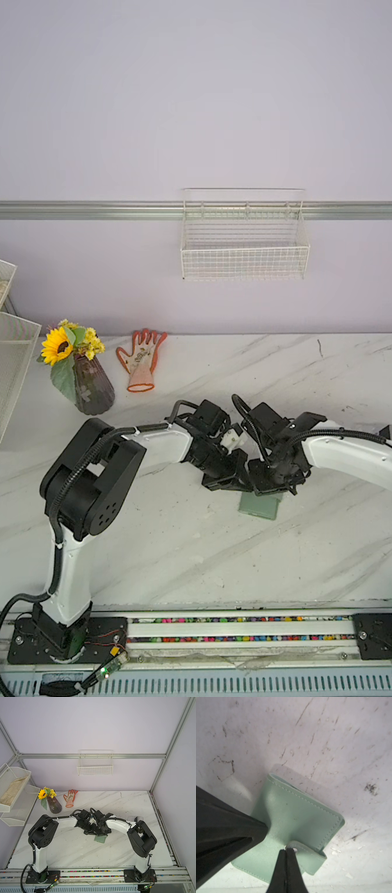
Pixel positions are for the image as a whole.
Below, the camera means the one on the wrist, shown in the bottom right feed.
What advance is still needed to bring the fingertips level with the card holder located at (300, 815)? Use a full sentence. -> Only counting the approach direction, the card holder located at (300, 815) is forward of the fingertip plane by 0.016 m.
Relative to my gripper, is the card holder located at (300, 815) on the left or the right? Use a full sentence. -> Relative to the gripper, the card holder located at (300, 815) is on the right.
